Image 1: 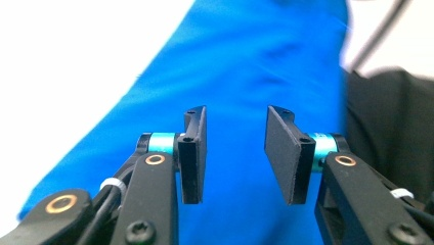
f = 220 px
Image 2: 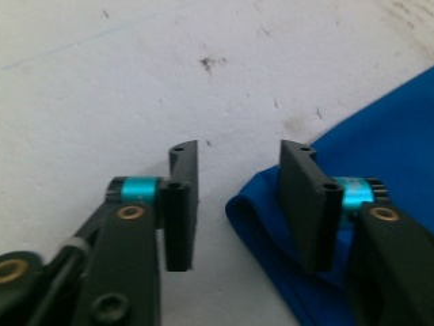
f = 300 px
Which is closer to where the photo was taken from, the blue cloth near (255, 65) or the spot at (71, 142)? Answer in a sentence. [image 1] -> Between the blue cloth near (255, 65) and the spot at (71, 142), the one closer to the camera is the spot at (71, 142).
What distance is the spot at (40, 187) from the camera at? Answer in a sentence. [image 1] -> Relative to the camera, the spot at (40, 187) sits at a depth of 14.3 centimetres.
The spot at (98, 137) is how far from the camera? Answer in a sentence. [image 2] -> Along the camera's viewing axis, the spot at (98, 137) is 11.8 centimetres out.
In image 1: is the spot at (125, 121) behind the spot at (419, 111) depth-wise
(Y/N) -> N
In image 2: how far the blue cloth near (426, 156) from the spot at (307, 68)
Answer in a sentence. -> A string stretched from the blue cloth near (426, 156) to the spot at (307, 68) would measure 6.7 centimetres.
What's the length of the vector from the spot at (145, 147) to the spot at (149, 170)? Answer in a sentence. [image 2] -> In the real scene, the spot at (145, 147) and the spot at (149, 170) are separated by 1.0 centimetres, point to point.
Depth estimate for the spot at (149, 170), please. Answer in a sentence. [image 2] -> The camera sees the spot at (149, 170) at a depth of 11.5 centimetres.
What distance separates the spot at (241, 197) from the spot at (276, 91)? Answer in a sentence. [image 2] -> The spot at (241, 197) and the spot at (276, 91) sit about 5.8 centimetres from each other.
